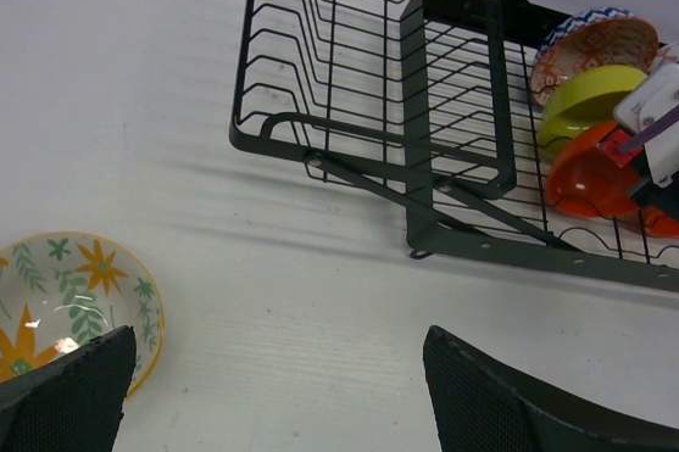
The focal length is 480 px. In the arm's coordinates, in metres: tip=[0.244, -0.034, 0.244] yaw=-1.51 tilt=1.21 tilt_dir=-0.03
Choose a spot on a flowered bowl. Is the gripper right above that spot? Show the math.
Flowered bowl: pixel (55, 302)
Spot straight below the gripper: (210, 416)
Error right in the picture: about -0.117 m
Error up in the picture: about 0.073 m
Picture right, in the arm's axes = (cos(yaw), sin(yaw)) = (cos(-1.51), sin(-1.51)) = (0.061, -0.998)
Picture up, in the arm's axes = (-sin(yaw), cos(yaw)) = (0.998, 0.061)
Move = error right * picture right + error up * picture up = -0.117 * (0.061, -0.998) + 0.073 * (0.998, 0.061) = (0.066, 0.121) m
Target = tip + move = (0.244, -0.034) + (0.066, 0.121) = (0.310, 0.087) m
Length of the move = sqrt(0.066^2 + 0.121^2) = 0.138 m
Lined up (within 0.02 m)? 0.138 >= 0.02, so no
